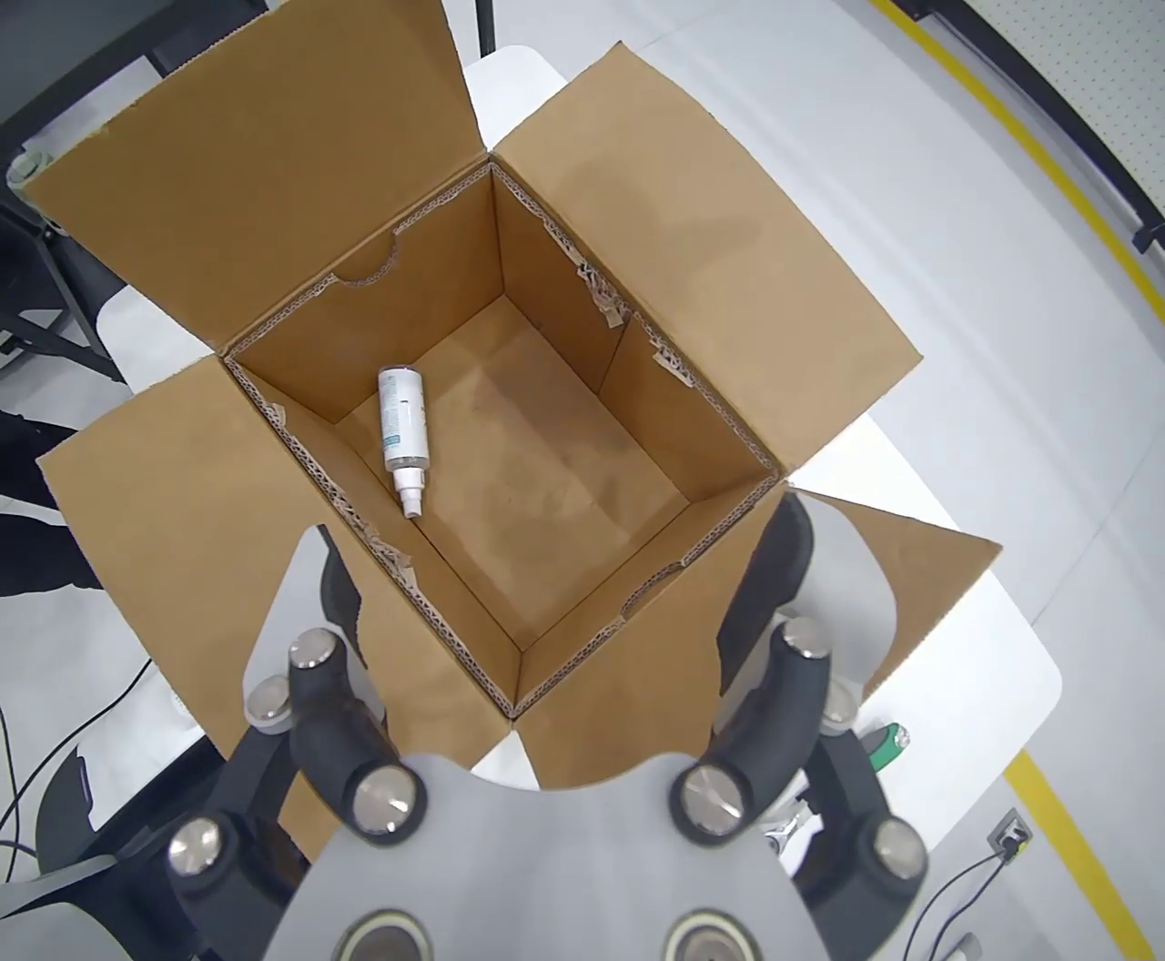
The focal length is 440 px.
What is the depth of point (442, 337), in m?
0.44
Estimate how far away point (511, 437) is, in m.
0.43
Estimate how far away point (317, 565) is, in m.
0.10
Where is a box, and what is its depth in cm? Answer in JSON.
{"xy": [629, 328], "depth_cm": 31.1}
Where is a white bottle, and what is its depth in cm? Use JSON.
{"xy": [402, 399], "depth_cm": 39.8}
